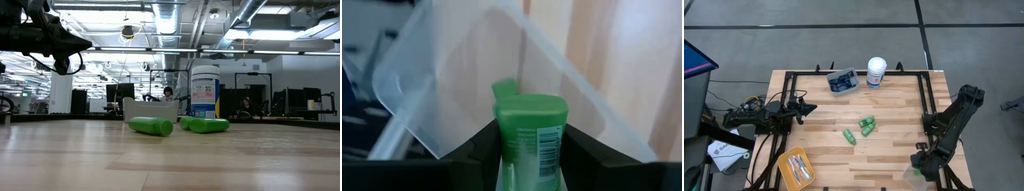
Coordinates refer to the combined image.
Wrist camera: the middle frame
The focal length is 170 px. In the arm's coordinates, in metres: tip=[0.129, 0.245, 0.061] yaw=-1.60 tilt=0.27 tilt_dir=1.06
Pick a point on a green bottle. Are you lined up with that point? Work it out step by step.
Green bottle: at (531, 132)
Spot straight below the gripper: (528, 125)
Error right in the image ≈ 0.006 m
Error up in the image ≈ 0.009 m, ignoring height (the point only appears below the landing spot because of the viewpoint)
Image right, in the arm's axes = (cos(yaw), sin(yaw)) = (cos(-1.60), sin(-1.60)) = (-0.029, -1.000)
Image up, in the arm's axes = (-sin(yaw), cos(yaw)) = (1.000, -0.029)
Move = error right × image right + error up × image up = 0.006 × (-0.029, -1.000) + 0.009 × (1.000, -0.029) = (0.009, -0.006) m
New position = tip + move = (0.129, 0.245) + (0.009, -0.006) = (0.138, 0.239) m
Length of the move = √(0.009² + (-0.006)²) = 0.011 m
Lined up (within 0.02 m)? 0.011 < 0.02, so yes
